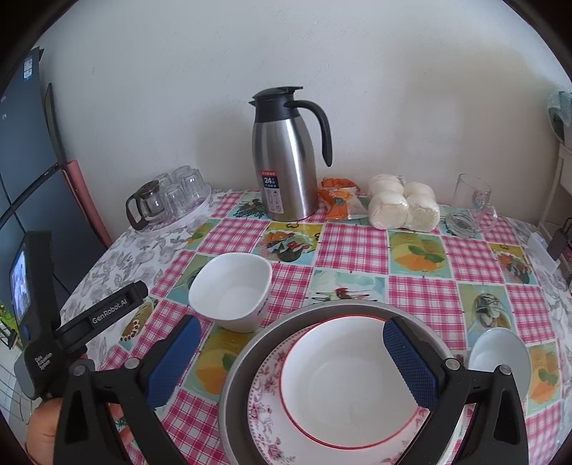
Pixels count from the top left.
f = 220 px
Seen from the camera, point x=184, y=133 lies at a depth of 22 inches.
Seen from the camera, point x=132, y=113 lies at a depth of 21 inches.
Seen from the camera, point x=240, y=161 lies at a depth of 23 inches.
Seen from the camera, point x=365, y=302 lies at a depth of 9 inches.
